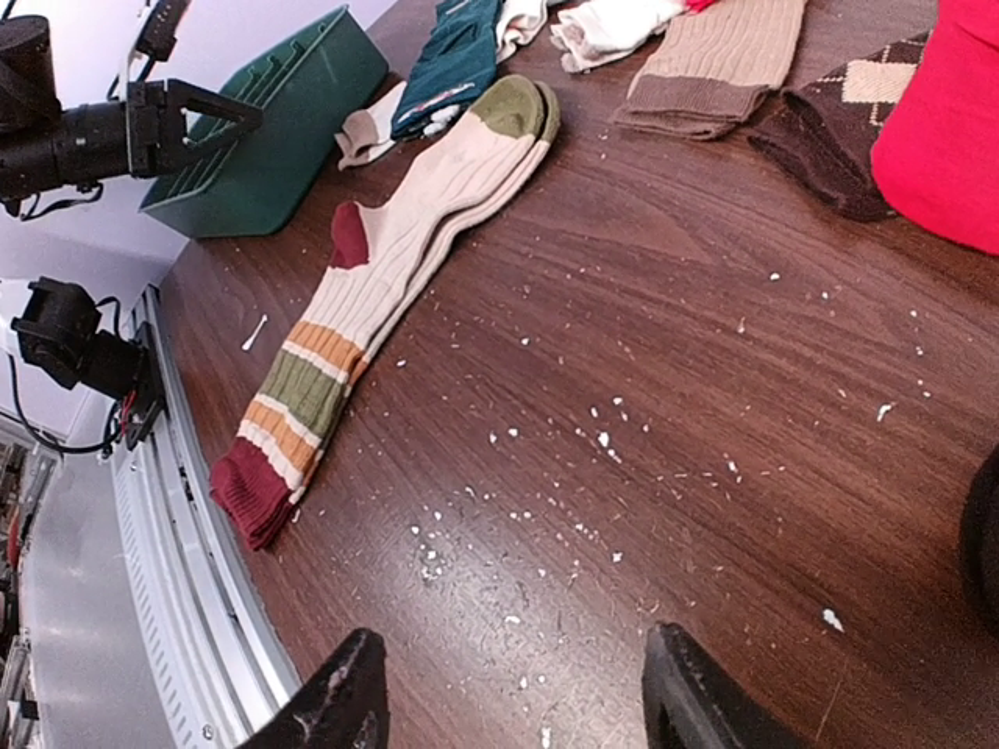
A scan reads the image's pixels row by row starting from the bottom. Which does it reach first, the striped sock located at <261, 476> or the cream ribbed knitted sock located at <726, 55>?
Answer:
The striped sock.
Would a small pan to the left move the striped sock located at <261, 476> closer to the edge of the picture?
Answer:
No.
If the robot turned its wrist camera as little as possible so that the cream ribbed knitted sock located at <726, 55> ended up dead centre, would it turn left or right?
Answer:
Right.
If a detector's box for the striped sock located at <261, 476> landed squarely on the cream ribbed knitted sock located at <726, 55>, is the box displaced to the right or left of where it belongs?
Answer:
Right.
